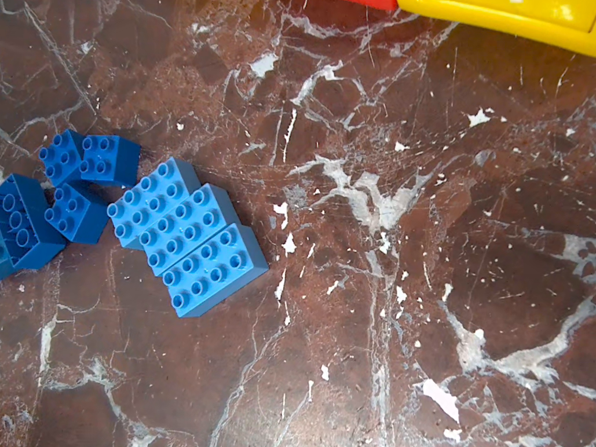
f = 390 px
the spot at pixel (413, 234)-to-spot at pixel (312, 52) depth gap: 2.1 inches
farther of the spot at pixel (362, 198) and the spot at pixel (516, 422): the spot at pixel (362, 198)
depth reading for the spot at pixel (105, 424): 12.5 inches
